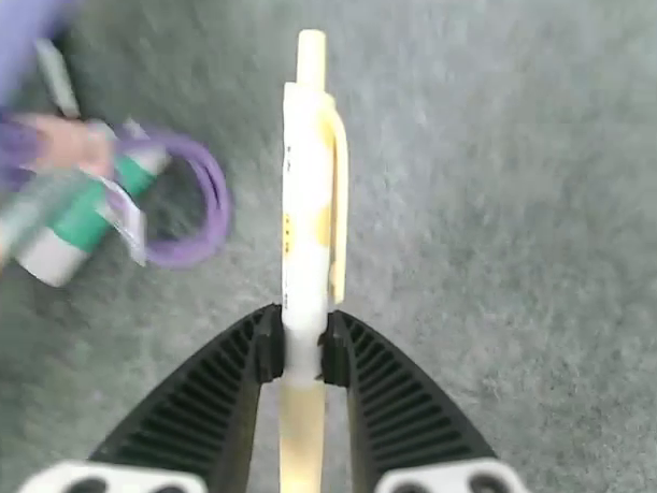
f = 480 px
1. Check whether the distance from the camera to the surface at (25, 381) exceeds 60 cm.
No.
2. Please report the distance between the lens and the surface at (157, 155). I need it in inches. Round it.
It's about 9 in away.
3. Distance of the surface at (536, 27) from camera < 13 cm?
No.
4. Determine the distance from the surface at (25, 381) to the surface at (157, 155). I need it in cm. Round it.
13 cm
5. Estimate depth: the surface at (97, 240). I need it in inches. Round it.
The camera is 9 in from the surface at (97, 240).
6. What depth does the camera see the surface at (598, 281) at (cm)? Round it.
Its depth is about 25 cm.
